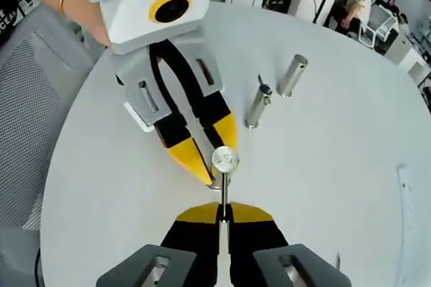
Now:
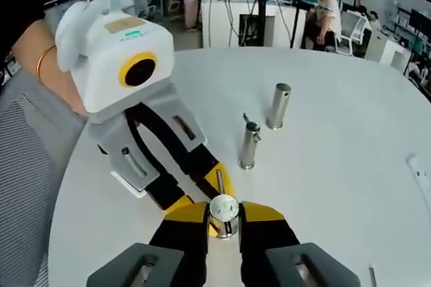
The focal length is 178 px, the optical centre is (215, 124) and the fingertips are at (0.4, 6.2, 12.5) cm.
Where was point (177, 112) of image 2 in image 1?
[200, 55]
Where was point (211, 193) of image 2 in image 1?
[216, 142]
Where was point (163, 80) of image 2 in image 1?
[194, 22]
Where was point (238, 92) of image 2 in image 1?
[256, 53]
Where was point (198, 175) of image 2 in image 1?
[208, 121]
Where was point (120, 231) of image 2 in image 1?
[122, 167]
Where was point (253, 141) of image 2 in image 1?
[262, 103]
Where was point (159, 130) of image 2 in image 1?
[179, 70]
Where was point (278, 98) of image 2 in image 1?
[293, 68]
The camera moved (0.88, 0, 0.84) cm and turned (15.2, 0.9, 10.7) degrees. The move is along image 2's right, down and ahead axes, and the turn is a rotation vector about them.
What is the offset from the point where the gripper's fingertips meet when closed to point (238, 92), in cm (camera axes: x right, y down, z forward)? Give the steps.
Match in image 1: (256, 53)
Lens distortion: small
With the camera's turn undone = (256, 53) rotated by (-15.2, -0.9, -10.7) degrees = (242, 98)
Disparity in y = 98 - 92 = 6 px, too small to triangulate
Depth by eye: about 30.7 cm
Right of the camera = (x - centre x) * depth / focal length = (238 - 215) * 30.7 / 178 = 4.0 cm
Down from the camera = (y - centre y) * depth / focal length = (92 - 124) * 30.7 / 178 = -5.5 cm
Offset = (right, down, depth) - fingertips = (4.0, -5.5, 30.7) - (0.4, 6.2, 12.5) = (3.6, -11.7, 18.2) cm
Between the fingers? no
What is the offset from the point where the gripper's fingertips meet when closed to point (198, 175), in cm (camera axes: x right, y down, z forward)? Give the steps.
Match in image 1: (208, 121)
Lens distortion: small
With the camera's turn undone = (208, 121) rotated by (-15.2, -0.9, -10.7) degrees = (209, 171)
Disparity in x = 209 - 198 = 11 px
Pixels from centre = 209 - 215 = -6 px
Depth = (focal length * move right - pixels from centre * move ahead) / disparity = (178 * 0.88 - (-6) * 0.84) / 11 = (156.64 - (-5.04)) / 11 = 161.68 / 11 = 14.7 cm
Right of the camera: about -1.4 cm
Down from the camera: about 4.4 cm
Offset = (right, down, depth) - fingertips = (-1.4, 4.4, 14.7) - (0.4, 6.2, 12.5) = (-1.8, -1.8, 2.2) cm
Between the fingers? no
